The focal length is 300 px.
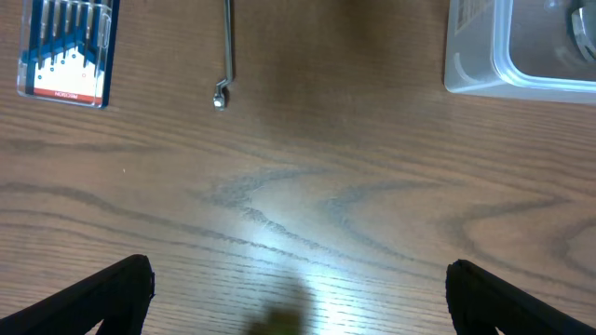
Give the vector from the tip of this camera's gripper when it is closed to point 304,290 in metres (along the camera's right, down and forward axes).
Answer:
(0.005, 0.080, 0.184)

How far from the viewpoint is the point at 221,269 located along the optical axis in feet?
0.92

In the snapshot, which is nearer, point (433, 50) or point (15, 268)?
point (433, 50)

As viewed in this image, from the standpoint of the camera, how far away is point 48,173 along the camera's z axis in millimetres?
277

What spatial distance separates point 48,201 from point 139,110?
0.12m

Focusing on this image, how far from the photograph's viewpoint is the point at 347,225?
0.899ft

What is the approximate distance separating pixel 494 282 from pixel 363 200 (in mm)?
197

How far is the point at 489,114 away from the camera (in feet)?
0.87

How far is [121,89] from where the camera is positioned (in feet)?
0.88

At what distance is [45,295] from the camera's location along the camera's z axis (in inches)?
11.25

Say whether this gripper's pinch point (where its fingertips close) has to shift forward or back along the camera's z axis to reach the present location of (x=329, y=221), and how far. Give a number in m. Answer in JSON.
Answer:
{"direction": "forward", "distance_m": 0.179}

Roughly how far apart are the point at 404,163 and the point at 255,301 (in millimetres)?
186

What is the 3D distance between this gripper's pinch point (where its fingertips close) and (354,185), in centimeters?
18.4

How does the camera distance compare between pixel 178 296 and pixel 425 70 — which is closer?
pixel 425 70

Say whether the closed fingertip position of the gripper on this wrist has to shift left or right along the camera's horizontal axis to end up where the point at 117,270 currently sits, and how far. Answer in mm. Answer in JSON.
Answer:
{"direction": "left", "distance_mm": 48}

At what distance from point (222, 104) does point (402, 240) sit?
20.2 cm

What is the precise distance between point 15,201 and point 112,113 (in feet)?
0.41

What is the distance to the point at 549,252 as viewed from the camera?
272 millimetres

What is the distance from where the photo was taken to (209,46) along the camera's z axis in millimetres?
265

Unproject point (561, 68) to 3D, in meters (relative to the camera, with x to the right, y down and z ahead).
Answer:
(0.226, -0.086, 0.260)

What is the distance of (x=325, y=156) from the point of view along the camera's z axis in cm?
27.0

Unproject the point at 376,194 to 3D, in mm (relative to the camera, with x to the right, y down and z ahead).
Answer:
(68, 23, 271)

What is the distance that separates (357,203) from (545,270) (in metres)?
0.18

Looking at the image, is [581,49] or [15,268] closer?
[581,49]

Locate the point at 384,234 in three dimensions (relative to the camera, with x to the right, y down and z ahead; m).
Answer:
(0.076, 0.061, 0.274)
